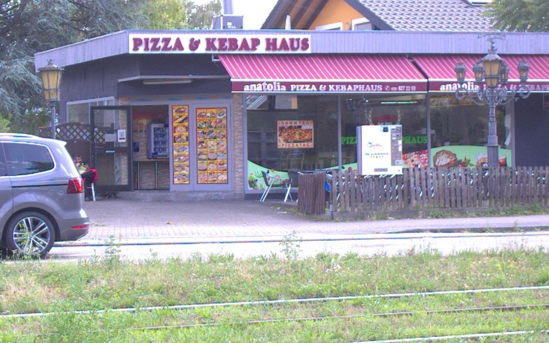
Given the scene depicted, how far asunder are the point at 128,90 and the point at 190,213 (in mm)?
6029

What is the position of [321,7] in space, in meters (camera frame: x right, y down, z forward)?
(1.59, -5.44, 51.67)

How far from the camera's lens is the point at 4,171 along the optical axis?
809 inches

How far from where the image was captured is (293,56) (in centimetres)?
3576

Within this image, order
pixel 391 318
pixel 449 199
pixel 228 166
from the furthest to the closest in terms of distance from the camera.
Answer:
pixel 228 166 > pixel 449 199 > pixel 391 318

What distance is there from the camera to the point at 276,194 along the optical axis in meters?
36.5

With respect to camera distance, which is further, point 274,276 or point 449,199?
point 449,199

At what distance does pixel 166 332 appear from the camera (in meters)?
12.1

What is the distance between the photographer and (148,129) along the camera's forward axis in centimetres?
3893

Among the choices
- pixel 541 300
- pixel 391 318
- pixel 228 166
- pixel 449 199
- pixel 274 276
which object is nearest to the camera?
pixel 391 318

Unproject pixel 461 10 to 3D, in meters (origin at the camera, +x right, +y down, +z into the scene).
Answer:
(5.50, -4.72, 45.78)

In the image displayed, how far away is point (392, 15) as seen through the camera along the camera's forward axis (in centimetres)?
4431

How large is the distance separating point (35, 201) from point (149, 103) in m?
17.6

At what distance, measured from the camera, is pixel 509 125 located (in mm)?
34083

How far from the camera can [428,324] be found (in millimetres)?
12595

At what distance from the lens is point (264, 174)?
1449 inches

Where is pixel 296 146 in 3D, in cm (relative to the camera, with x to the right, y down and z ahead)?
(53, -59, 3700)

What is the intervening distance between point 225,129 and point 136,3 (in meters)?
27.0

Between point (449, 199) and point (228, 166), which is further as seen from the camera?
point (228, 166)

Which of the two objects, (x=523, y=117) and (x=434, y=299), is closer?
(x=434, y=299)

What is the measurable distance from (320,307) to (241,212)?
63.5 feet

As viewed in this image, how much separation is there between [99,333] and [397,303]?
402 cm

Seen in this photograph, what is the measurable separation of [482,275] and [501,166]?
22.1 metres
